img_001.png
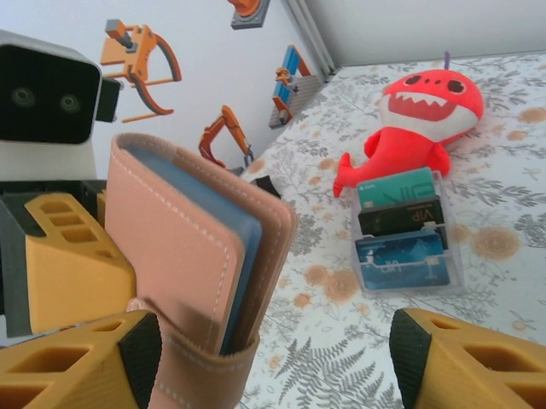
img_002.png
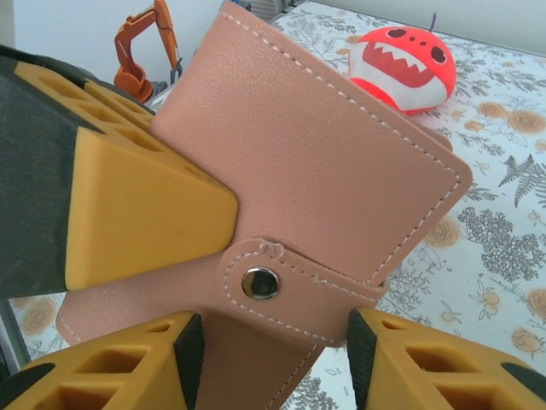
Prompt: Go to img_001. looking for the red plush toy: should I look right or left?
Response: Right

